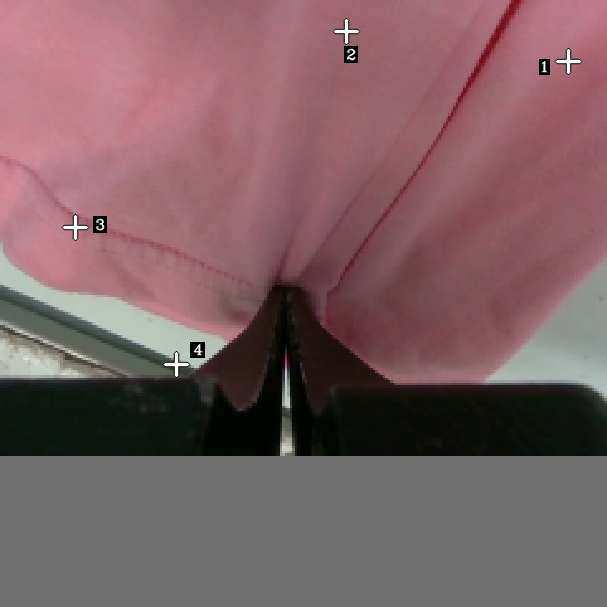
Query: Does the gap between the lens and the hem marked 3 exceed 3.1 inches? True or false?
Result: True.
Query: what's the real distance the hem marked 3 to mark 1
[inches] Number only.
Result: 5.1
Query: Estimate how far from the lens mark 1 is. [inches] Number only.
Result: 3.8
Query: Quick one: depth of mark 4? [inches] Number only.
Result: 7.4
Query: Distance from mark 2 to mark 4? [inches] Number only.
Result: 5.6
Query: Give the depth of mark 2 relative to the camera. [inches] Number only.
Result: 3.9
